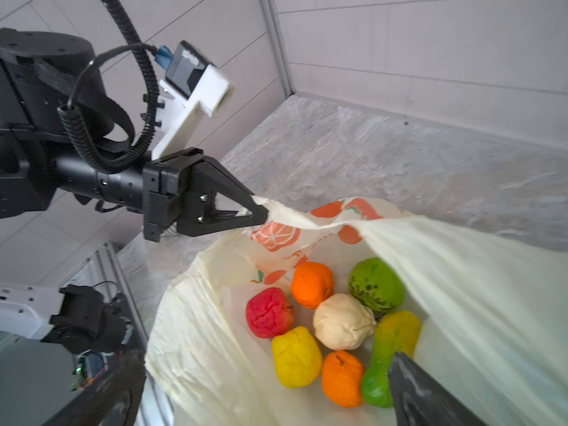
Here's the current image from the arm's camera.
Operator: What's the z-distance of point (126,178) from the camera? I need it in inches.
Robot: 8.2 inches.
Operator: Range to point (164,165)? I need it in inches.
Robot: 7.7 inches.
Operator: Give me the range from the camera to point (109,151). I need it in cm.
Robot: 19.4 centimetres.
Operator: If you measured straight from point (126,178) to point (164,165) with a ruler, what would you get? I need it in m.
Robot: 0.044 metres.
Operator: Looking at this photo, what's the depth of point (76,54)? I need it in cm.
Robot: 16.2 centimetres.
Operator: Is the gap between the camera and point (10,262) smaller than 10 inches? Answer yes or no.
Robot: No.
